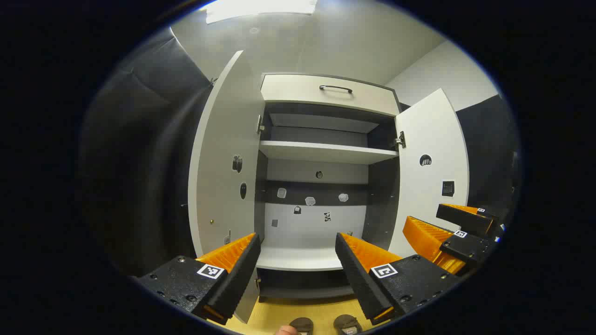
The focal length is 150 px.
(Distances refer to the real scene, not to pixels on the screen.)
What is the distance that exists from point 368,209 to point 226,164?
0.708 metres

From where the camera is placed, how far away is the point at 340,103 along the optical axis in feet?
1.425

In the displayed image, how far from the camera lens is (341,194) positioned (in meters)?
0.751

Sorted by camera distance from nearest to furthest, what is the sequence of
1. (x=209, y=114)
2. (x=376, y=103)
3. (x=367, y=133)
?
1. (x=209, y=114)
2. (x=376, y=103)
3. (x=367, y=133)

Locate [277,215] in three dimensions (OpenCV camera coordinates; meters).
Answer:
(-0.110, 0.272, 0.744)

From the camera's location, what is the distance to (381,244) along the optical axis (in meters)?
0.463

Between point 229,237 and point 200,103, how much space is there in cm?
87.8

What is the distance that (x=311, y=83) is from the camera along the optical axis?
0.448 meters

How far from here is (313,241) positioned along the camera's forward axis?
736 mm

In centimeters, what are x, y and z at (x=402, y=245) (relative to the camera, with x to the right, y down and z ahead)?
(31.2, 26.0, 31.0)

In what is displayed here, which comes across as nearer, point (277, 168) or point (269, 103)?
point (269, 103)

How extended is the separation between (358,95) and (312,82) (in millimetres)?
173

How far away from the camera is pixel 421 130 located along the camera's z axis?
288mm

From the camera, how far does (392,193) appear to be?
467 millimetres

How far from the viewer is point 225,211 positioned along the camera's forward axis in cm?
24.4

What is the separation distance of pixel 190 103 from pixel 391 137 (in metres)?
0.993

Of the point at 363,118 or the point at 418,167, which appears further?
the point at 363,118
